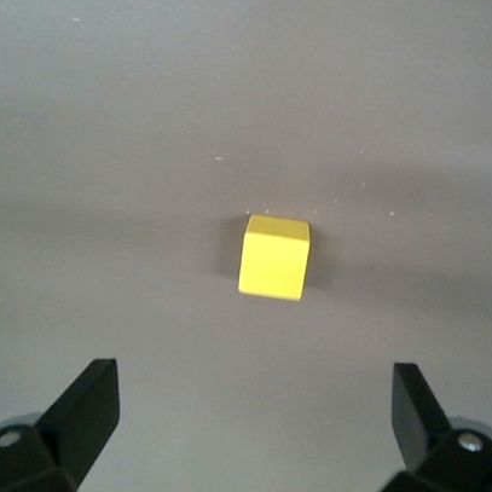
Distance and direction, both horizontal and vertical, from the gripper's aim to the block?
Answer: 0.2 centimeters to the right; 0.5 centimeters up.
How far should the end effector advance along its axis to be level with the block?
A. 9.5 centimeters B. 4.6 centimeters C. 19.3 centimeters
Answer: C
